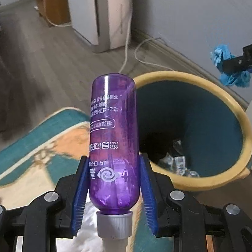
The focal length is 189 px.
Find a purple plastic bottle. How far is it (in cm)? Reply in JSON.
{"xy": [113, 138], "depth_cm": 10.7}
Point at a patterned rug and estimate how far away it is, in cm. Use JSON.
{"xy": [29, 169], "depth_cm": 26.7}
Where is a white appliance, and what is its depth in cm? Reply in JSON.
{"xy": [106, 0], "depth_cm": 78.6}
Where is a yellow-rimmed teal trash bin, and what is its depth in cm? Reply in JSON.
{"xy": [245, 126], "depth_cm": 28.2}
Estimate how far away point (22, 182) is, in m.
0.253
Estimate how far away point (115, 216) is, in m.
0.092
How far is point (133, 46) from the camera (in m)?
1.009
